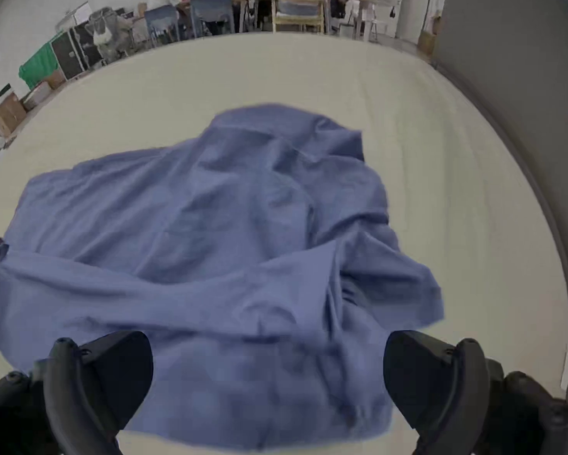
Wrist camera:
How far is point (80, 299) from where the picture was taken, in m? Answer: 0.147 m
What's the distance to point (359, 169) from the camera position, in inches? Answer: 8.6 in
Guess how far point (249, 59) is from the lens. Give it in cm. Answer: 46.5 cm
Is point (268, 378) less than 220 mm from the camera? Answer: yes
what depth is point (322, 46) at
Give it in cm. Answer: 56.2 cm
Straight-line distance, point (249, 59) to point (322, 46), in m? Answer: 0.287 m
